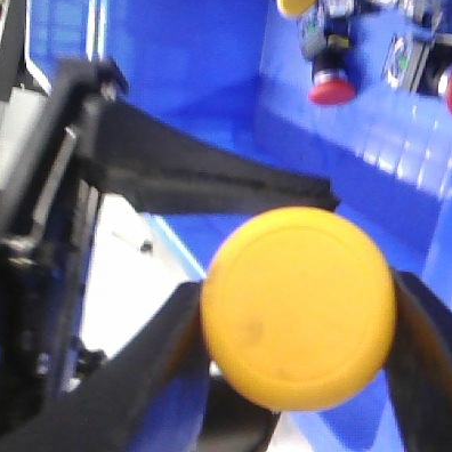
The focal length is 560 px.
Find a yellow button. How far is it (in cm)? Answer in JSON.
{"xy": [298, 303], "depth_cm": 10.0}
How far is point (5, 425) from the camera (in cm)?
14.9
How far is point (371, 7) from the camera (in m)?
0.401
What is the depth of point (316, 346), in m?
0.098
